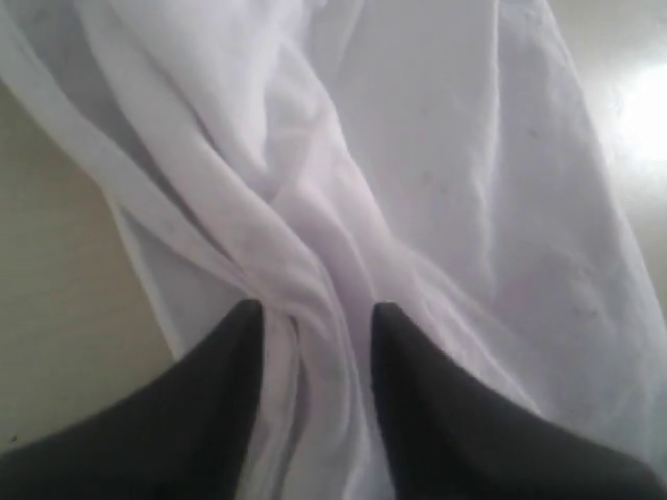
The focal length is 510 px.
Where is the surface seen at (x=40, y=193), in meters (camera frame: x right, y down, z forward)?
(-0.087, -0.010, 0.154)

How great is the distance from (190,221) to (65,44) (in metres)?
0.065

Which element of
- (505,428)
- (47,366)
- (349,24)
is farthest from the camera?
(349,24)

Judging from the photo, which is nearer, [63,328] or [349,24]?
[63,328]

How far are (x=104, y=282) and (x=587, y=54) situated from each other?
0.287 m

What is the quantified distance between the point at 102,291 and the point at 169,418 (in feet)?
0.312

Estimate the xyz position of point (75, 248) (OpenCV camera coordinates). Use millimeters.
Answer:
(-77, 6, 156)

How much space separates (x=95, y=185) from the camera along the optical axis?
16.2cm

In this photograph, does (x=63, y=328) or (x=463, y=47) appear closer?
(x=63, y=328)

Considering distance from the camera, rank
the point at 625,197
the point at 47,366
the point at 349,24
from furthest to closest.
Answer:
the point at 625,197, the point at 349,24, the point at 47,366

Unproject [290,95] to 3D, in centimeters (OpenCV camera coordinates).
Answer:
(-1.6, -5.0, 19.4)

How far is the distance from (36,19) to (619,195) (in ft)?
0.933

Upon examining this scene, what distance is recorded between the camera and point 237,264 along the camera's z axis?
16.5cm

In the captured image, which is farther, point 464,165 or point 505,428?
point 464,165

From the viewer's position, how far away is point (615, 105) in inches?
11.97

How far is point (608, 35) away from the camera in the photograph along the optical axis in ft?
1.037

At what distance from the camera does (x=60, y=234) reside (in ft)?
0.507

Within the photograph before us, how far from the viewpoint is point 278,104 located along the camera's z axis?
7.49 inches

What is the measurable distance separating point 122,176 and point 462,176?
5.45 inches

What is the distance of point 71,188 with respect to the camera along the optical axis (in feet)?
0.520

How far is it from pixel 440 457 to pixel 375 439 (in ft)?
0.394

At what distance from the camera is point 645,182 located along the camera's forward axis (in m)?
0.302

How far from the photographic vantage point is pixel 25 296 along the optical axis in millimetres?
147
